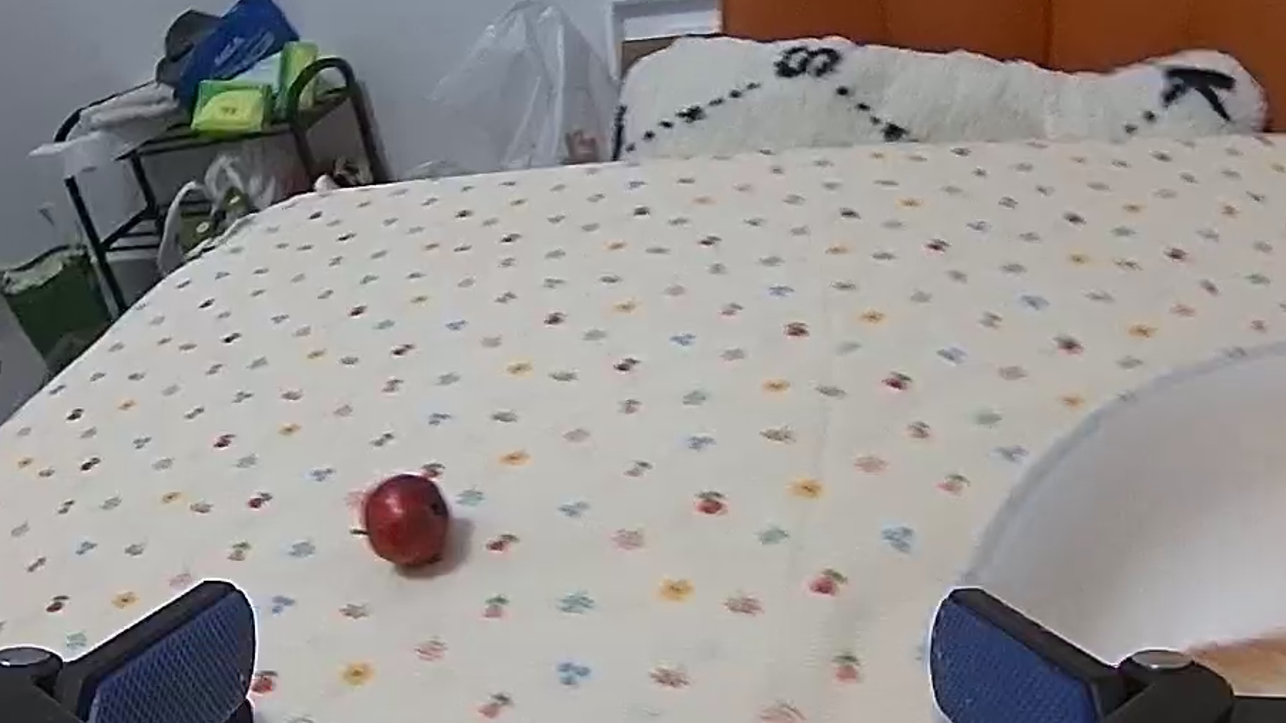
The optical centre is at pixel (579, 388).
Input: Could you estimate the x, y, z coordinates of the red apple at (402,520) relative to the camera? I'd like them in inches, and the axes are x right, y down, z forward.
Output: (-1.9, 1.8, 10.6)
